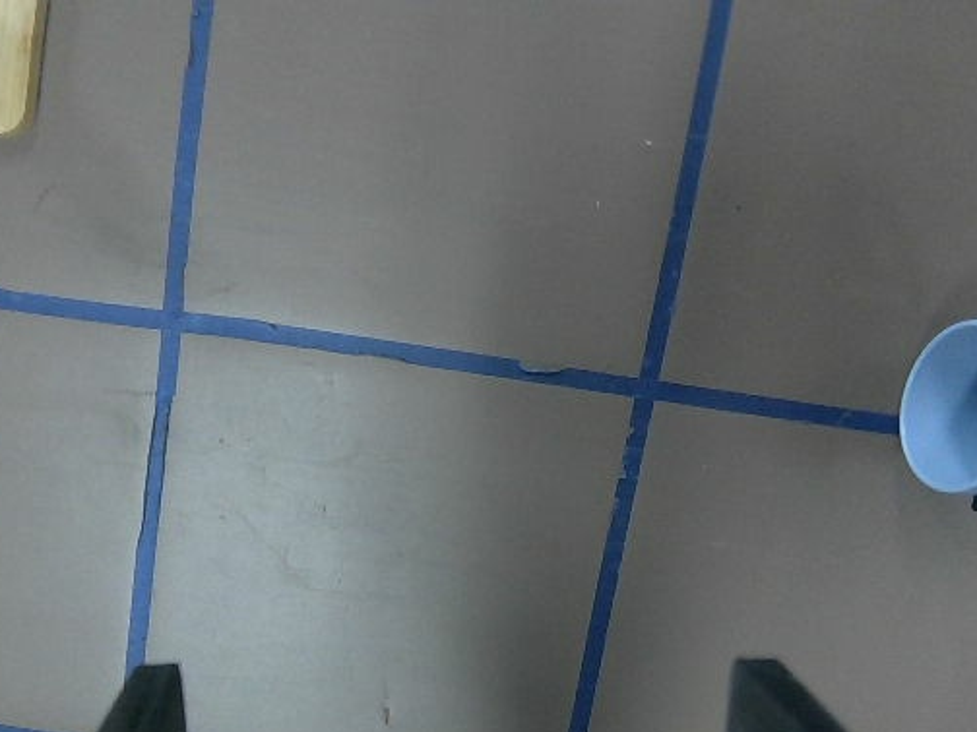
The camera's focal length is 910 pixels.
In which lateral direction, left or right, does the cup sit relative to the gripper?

Going by the photo, right.

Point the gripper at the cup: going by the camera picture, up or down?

Move the hand up.

